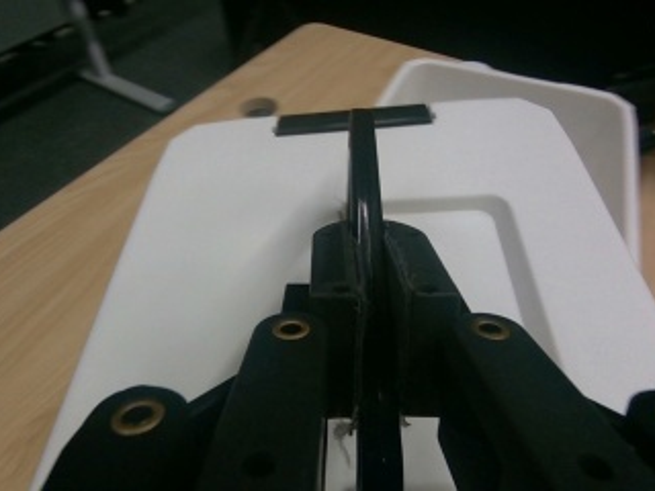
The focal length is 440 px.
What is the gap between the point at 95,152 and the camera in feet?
4.919

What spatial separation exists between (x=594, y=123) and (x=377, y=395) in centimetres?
35.0

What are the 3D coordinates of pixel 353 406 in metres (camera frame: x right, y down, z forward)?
(0.005, 0.030, 0.082)

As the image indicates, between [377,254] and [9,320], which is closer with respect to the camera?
[377,254]

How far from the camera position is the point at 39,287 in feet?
1.270

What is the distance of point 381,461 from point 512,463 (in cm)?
3.1

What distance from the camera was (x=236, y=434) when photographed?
5.2cm

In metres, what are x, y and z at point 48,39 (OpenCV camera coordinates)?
(-1.262, -0.929, 1.963)

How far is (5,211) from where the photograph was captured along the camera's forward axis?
1.320 m

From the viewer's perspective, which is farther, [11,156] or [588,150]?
[11,156]

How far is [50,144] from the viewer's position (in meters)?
1.532

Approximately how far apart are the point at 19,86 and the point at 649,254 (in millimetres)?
2190

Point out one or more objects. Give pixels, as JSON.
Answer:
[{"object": "black bar", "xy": [353, 121]}, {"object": "handle", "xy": [361, 193]}]

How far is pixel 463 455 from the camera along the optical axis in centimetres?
6.8

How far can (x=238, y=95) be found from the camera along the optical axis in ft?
1.914

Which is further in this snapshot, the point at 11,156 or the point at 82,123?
the point at 82,123

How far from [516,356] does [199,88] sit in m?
1.879

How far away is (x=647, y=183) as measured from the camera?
0.463 meters
